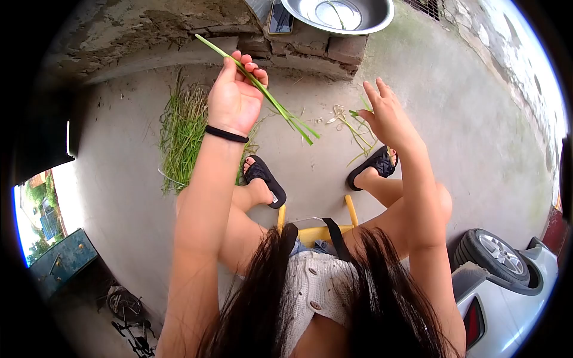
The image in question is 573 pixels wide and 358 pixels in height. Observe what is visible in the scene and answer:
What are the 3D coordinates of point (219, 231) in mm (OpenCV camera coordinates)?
(-113, 79, 251)

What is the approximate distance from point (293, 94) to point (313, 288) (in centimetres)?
67.8

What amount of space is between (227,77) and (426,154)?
30.2cm

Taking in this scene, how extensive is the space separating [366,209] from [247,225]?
1.862 feet

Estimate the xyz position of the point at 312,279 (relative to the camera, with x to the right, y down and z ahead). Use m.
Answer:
(0.029, 0.164, 0.264)

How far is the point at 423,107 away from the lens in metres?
0.639

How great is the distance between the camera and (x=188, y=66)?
2.271 feet

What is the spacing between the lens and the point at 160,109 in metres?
0.765

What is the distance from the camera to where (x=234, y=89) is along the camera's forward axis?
19.5 cm

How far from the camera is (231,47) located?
1.507 feet

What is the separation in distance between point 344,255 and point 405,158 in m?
0.272

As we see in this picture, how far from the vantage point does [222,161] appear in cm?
21.4

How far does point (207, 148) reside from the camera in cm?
20.2

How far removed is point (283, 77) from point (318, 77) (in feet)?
0.475

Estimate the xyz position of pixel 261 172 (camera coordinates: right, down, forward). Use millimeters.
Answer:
(-132, -26, 714)

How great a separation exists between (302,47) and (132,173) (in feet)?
4.301

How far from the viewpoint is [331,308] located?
0.661 ft

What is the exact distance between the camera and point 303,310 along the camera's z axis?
197 mm
